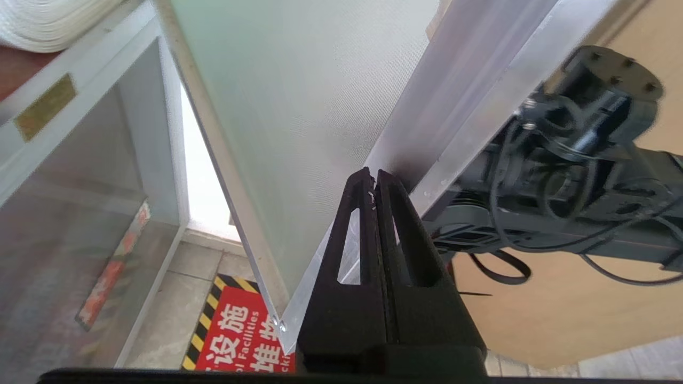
does the camera sit more than 40 centimeters from the spot at pixel (105,308)
True or false?
Answer: true
